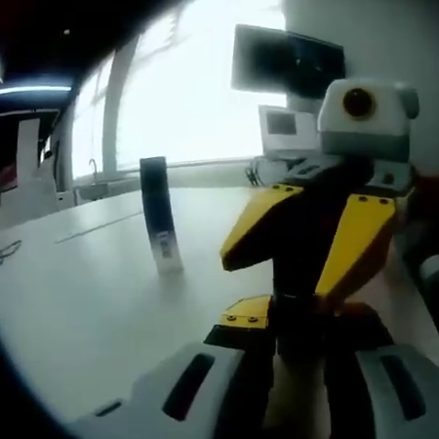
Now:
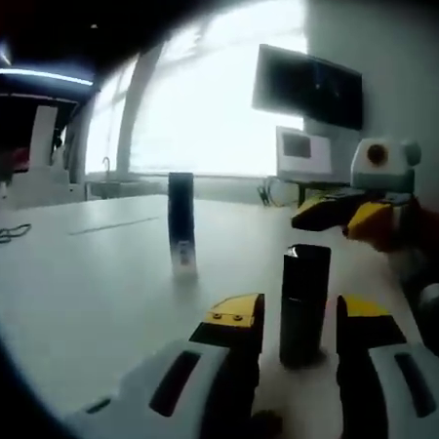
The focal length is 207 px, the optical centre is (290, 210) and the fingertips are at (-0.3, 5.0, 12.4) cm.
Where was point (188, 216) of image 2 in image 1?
[165, 204]
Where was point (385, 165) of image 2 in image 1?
[373, 118]
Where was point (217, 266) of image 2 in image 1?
[207, 258]
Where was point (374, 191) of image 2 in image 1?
[357, 159]
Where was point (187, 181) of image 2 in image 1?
[160, 166]
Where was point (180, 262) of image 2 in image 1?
[162, 256]
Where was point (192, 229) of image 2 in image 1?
[171, 218]
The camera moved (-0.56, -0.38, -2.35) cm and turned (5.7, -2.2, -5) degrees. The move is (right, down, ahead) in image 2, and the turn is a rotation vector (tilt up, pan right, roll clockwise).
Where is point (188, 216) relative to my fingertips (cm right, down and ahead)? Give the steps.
Match in image 1: (165, 204)
Lens distortion: too large to triangulate
Depth by eye ≈ 21.4 cm
Right of the camera ≈ -11.5 cm
Down from the camera ≈ 0.6 cm
Offset = (right, down, depth) - fingertips = (-11.5, 0.6, 21.4) - (-0.3, 5.0, 12.4) = (-11.2, -4.4, 9.0) cm
Is that point where the fingertips would close? no
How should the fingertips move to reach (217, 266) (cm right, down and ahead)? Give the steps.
Match in image 1: (207, 258)
Lens distortion: too large to triangulate
Depth by eye ≈ 28.5 cm
Right of the camera ≈ -10.9 cm
Down from the camera ≈ 8.3 cm
Offset = (right, down, depth) - fingertips = (-10.9, 8.3, 28.5) - (-0.3, 5.0, 12.4) = (-10.6, 3.3, 16.1) cm
Is that point where the fingertips would close? no
